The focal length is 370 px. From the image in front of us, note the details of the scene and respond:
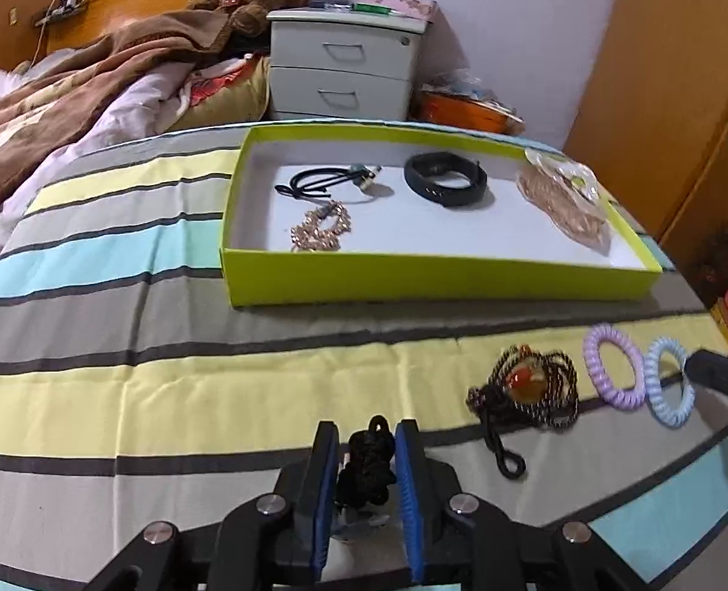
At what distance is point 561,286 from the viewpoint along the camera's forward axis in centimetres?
19.6

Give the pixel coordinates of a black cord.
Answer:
[319, 182]

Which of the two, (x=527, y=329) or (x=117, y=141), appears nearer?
(x=527, y=329)

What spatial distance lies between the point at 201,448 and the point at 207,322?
2.44 inches

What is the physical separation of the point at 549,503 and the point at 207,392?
15.1 centimetres

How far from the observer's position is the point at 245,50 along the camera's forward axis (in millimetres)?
887

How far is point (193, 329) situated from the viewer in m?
0.16

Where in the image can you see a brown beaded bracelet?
(532, 389)

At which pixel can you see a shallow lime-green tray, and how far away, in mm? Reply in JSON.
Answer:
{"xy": [432, 286], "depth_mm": 181}

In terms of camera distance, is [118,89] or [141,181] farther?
[118,89]

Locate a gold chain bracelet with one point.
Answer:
(320, 228)

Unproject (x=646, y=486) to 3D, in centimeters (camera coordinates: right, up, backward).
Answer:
(14.3, -9.1, -12.9)

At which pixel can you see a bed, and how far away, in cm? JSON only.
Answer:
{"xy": [140, 307], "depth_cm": 16.6}

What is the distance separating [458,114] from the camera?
1.10 metres

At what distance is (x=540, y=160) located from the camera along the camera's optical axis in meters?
0.26

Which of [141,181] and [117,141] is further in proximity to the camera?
[117,141]

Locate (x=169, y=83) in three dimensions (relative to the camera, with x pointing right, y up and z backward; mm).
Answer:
(-420, 479, -645)

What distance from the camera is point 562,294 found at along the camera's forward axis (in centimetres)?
20.3

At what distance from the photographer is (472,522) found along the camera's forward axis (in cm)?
6.5

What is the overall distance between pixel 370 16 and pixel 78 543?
1.06 meters

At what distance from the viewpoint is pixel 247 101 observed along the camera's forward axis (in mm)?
862

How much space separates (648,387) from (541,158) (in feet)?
0.63

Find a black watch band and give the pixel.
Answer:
(447, 179)
